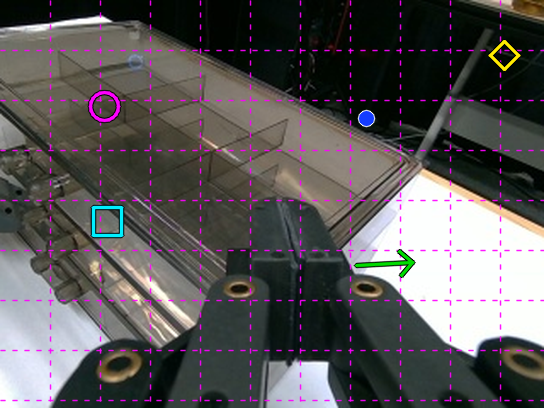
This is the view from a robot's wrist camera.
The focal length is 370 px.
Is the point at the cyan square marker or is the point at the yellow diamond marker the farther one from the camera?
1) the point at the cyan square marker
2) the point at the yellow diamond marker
2) the point at the yellow diamond marker
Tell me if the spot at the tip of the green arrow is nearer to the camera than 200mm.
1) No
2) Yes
1) No
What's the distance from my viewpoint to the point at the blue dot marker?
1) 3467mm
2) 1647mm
2) 1647mm
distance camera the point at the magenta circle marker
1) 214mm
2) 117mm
1) 214mm
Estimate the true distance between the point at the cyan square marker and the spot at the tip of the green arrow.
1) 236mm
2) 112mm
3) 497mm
1) 236mm
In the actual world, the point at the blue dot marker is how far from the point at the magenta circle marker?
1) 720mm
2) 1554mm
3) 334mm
2) 1554mm
